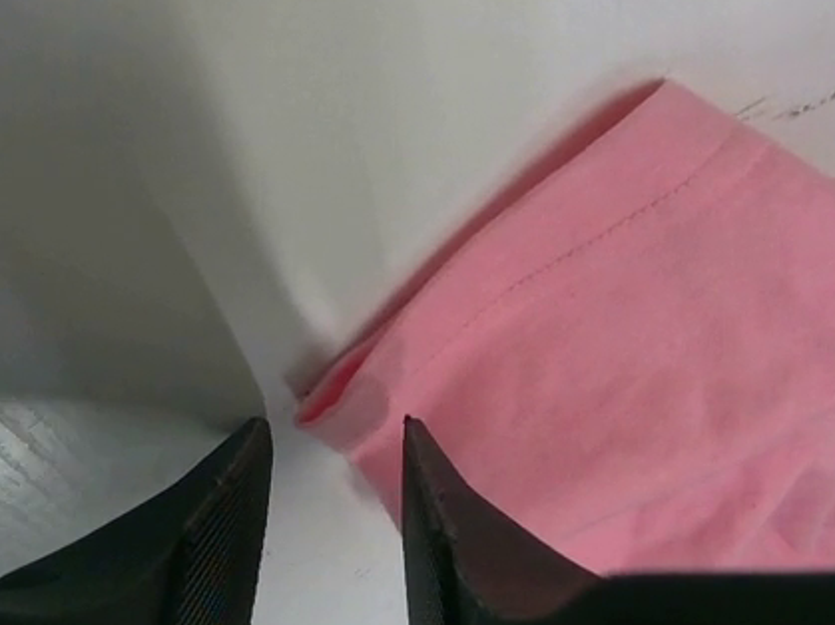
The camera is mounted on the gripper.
Input: left/right distance from the fingertips to the wrinkled cloth at (714, 355)
Reply in plain English.
Output: It's 7.8 cm to the right.
Input: How much more forward travel do the fingers need to be level with the wrinkled cloth at (714, 355)? Reply in plain English.
Output: Approx. 1.9 cm.
